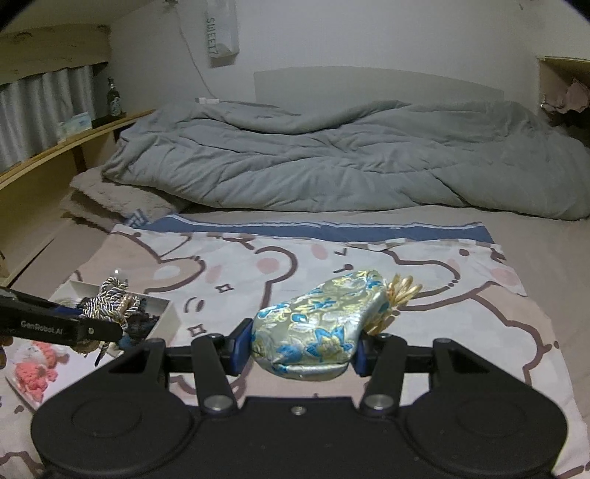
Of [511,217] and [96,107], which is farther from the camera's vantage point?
[96,107]

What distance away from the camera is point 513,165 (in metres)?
0.663

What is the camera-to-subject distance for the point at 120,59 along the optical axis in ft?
3.167

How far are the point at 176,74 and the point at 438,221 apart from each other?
1321mm

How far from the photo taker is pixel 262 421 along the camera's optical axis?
0.164 ft

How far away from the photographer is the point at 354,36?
873mm

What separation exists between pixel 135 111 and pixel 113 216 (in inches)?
33.84

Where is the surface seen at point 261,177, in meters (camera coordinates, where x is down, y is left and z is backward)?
(-0.217, 0.110, -0.737)

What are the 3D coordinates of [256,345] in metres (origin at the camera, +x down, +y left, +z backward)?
(0.039, 0.019, -0.114)

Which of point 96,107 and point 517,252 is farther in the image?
point 96,107

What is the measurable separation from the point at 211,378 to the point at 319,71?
1.223m

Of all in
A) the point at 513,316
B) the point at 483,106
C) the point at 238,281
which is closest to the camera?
the point at 513,316

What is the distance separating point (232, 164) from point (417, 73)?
875mm

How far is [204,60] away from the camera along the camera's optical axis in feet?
3.263

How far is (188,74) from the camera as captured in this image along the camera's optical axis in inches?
40.77

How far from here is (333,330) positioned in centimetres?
10.6

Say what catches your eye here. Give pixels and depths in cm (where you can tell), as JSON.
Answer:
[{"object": "floral brocade pouch", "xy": [313, 331], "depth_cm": 10.7}, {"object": "wooden ledge", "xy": [74, 143]}, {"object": "gold tassel", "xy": [400, 294]}]

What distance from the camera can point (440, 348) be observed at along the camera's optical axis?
0.080 meters
